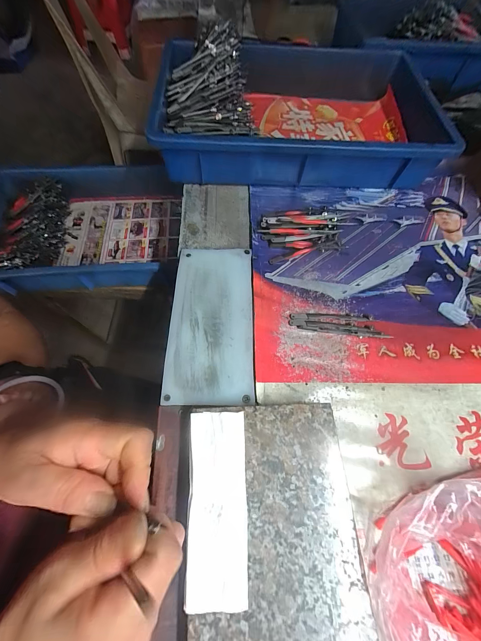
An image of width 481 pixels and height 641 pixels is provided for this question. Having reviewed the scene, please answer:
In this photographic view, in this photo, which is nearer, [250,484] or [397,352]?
[250,484]

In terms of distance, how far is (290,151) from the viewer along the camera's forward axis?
0.341 metres

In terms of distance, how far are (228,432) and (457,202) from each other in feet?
1.614

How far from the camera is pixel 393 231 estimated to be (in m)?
0.381

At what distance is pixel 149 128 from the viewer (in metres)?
0.332

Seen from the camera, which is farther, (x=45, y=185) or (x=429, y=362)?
(x=45, y=185)

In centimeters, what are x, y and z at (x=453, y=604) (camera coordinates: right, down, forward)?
(17.1, 22.9, 20.6)

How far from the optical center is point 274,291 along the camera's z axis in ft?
1.066

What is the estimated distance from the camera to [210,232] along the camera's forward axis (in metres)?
0.364

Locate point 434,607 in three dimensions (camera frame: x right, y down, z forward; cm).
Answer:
(15.2, 22.5, 20.1)

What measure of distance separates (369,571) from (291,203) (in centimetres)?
43.6

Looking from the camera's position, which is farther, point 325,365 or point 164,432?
point 325,365

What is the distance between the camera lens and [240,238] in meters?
0.359

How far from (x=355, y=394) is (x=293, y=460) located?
0.099 meters

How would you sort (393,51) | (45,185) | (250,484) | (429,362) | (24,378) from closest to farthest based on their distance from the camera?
(250,484) < (24,378) < (429,362) < (393,51) < (45,185)

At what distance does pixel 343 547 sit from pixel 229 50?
2.161ft

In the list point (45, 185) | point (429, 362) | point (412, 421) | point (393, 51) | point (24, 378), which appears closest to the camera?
point (24, 378)

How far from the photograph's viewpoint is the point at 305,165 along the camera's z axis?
367 mm

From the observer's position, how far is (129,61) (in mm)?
1866

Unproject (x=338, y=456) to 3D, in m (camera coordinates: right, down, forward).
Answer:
(0.087, 0.120, 0.228)

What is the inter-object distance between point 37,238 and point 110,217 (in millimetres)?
155

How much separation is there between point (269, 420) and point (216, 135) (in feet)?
1.137

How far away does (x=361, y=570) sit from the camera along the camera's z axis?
7.67 inches
